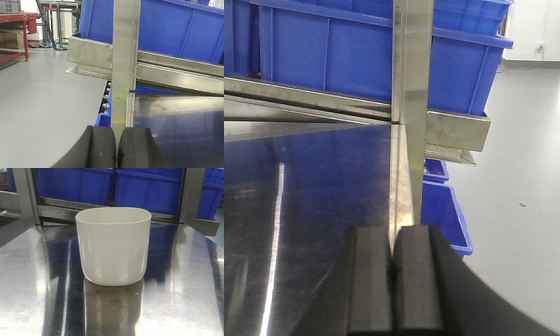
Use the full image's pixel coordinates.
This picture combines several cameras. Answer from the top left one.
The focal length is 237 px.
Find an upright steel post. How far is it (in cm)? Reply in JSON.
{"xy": [126, 53], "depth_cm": 58.9}
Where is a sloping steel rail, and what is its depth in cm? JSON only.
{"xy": [193, 70], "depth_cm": 63.4}
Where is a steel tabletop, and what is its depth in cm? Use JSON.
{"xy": [203, 145], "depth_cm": 38.1}
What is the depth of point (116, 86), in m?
0.617
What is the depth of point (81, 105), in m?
2.407
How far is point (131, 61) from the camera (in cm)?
59.7
